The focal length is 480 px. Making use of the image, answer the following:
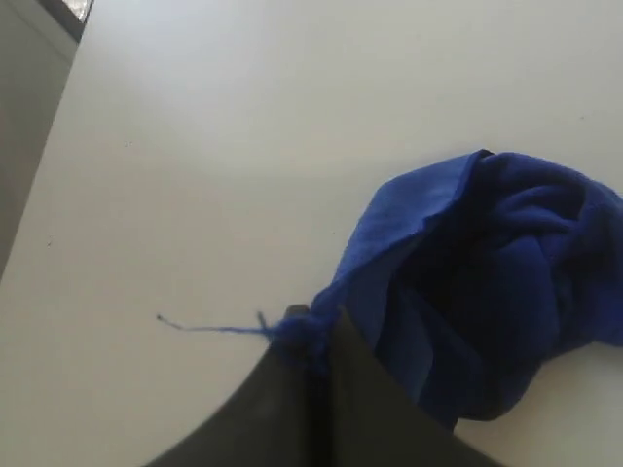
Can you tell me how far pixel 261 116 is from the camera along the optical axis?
0.470m

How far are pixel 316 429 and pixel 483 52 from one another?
0.430 m

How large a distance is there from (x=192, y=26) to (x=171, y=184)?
0.192 metres

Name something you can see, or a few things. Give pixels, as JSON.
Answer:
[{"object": "loose blue thread", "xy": [209, 330]}, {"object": "towel", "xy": [487, 273]}]

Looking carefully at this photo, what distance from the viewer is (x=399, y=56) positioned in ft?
1.520

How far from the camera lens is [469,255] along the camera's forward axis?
1.079ft

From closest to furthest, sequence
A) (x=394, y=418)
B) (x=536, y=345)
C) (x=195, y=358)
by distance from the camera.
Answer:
1. (x=394, y=418)
2. (x=536, y=345)
3. (x=195, y=358)

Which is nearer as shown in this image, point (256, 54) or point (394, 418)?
point (394, 418)

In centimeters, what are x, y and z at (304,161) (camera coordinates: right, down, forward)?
(-0.5, -4.7, 44.6)

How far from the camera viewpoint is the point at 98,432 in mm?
407

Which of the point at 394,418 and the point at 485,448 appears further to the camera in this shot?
the point at 485,448

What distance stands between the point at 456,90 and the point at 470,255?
0.599 ft

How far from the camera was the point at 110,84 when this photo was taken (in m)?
0.529

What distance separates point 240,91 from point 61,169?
201 millimetres

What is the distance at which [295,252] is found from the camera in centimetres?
42.1

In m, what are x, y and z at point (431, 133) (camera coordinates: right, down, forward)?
(0.110, -0.070, 0.433)

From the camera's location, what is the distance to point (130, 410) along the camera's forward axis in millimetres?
408

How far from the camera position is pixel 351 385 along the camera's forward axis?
0.080 meters
